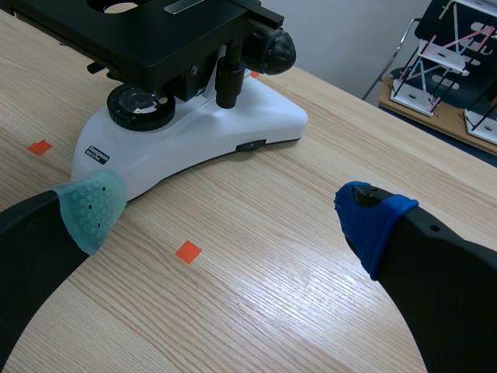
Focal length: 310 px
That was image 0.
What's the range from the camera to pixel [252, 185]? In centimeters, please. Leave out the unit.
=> 37.0
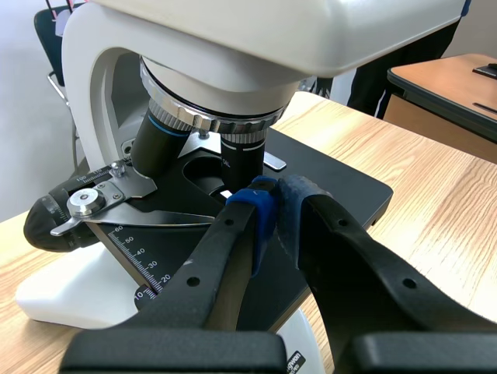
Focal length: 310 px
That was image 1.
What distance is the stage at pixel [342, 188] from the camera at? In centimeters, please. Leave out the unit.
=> 17.9
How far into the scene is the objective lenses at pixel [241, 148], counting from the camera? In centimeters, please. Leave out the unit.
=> 14.0
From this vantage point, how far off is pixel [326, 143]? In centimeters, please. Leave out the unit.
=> 55.9
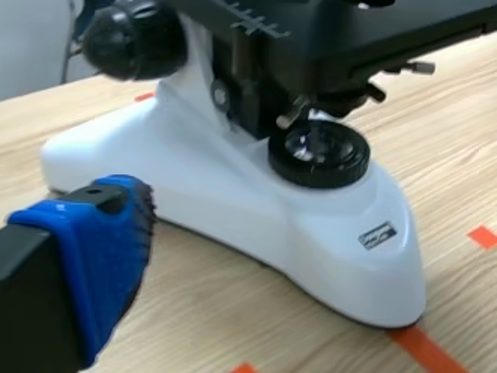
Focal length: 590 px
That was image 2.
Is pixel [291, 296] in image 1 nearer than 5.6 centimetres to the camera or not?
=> No.
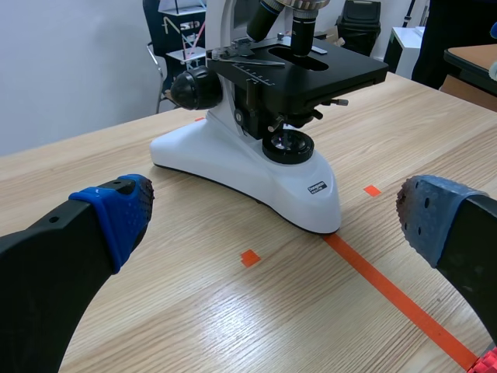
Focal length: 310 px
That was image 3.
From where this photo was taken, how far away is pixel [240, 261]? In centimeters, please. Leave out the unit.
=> 34.9
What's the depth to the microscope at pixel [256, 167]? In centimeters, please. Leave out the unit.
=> 37.9
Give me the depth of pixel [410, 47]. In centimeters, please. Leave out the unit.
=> 147.1
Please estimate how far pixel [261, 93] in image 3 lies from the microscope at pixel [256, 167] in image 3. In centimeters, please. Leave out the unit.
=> 11.9
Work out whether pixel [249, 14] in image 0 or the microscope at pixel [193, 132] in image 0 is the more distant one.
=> microscope at pixel [193, 132] in image 0
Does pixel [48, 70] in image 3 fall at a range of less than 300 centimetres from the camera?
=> Yes.
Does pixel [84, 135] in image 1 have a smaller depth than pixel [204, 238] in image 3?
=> Yes.
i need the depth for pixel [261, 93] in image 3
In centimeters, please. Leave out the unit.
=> 27.6
